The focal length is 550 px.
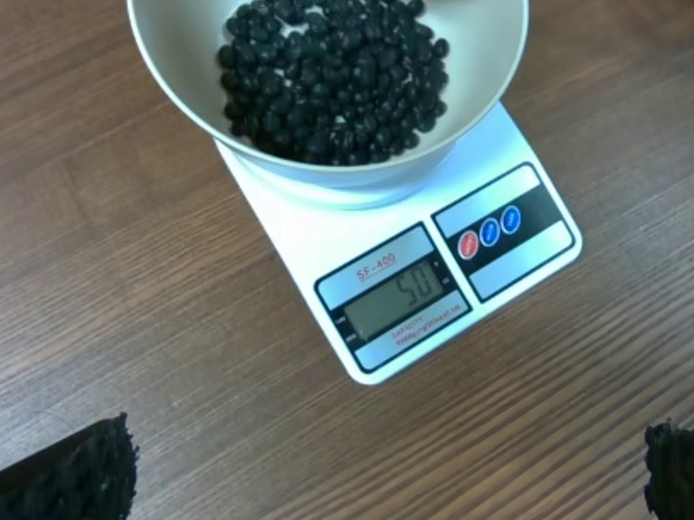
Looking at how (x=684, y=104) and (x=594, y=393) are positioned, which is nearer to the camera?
(x=594, y=393)

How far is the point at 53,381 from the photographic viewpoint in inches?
11.68

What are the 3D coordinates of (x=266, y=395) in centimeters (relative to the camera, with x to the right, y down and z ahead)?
(-4.2, 7.1, 29.7)

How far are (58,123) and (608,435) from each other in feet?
1.166

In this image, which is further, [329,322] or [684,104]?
[684,104]

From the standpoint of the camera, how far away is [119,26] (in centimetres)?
33.9

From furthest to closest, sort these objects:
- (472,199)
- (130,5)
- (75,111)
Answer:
(75,111)
(472,199)
(130,5)

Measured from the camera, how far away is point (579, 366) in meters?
0.305

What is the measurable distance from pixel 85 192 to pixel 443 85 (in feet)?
0.666

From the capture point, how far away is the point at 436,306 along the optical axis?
29.1cm

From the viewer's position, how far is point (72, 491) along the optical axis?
0.269 feet

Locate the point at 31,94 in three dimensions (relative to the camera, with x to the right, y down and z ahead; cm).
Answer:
(-17.6, -9.4, 32.8)

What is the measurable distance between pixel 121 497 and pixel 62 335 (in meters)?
0.233

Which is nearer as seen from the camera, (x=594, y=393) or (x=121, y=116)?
(x=594, y=393)

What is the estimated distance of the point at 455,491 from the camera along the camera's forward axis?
0.290 meters

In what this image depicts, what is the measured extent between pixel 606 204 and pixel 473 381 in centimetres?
13.7

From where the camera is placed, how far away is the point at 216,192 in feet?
1.047

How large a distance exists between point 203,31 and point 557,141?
212 millimetres

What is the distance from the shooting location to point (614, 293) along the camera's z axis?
0.314m

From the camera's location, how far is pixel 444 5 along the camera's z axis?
0.289m

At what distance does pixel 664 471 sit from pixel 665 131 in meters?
0.313

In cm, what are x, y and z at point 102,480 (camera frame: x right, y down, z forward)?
(-3.8, 3.4, 9.0)

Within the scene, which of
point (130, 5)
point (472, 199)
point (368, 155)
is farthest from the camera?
point (472, 199)
